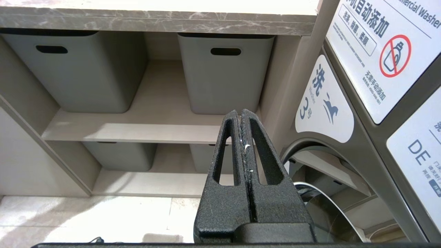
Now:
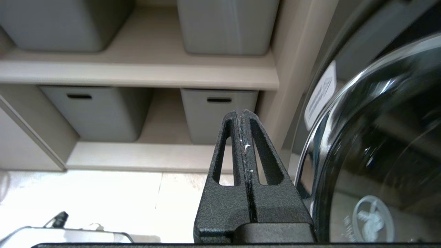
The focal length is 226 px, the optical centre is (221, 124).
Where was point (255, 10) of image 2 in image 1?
[244, 88]
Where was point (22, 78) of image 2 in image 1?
[69, 137]
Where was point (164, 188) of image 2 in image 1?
[173, 212]
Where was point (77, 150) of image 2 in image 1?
[101, 179]
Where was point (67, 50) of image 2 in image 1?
[99, 112]
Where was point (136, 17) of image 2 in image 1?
[150, 74]
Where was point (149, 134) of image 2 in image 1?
[160, 163]
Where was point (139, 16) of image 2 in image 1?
[153, 72]
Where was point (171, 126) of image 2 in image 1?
[178, 156]
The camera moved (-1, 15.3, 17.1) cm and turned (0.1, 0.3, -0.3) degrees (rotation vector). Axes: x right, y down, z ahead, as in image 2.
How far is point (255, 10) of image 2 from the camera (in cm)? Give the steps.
Match in image 1: (244, 88)
Lens distortion: small
Corrected for the turn = (244, 88) rotated by (-0.1, -0.3, 0.3) degrees = (243, 89)
Disparity in y = 89 − 10 = 79 px
Pixels from centre = 89 − 124 = -35 px
Depth = (focal length × move down − pixels from centre × move ahead) ÷ disparity = (226 × 15.3 − (-35) × 17.1) ÷ 79 = (3457.8 − (-598.5)) ÷ 79 = 4056.3 ÷ 79 = 51.3 cm
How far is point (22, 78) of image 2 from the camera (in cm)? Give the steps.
Match in image 1: (69, 137)
Lens distortion: small
Corrected for the turn = (69, 137) rotated by (-0.1, -0.3, 0.3) degrees = (67, 137)
Disparity in y = 137 − 78 = 59 px
Pixels from centre = 137 − 124 = 13 px
Depth = (focal length × move down − pixels from centre × move ahead) ÷ disparity = (226 × 15.3 − 13 × 17.1) ÷ 59 = (3457.8 − 222.3) ÷ 59 = 3235.5 ÷ 59 = 54.8 cm
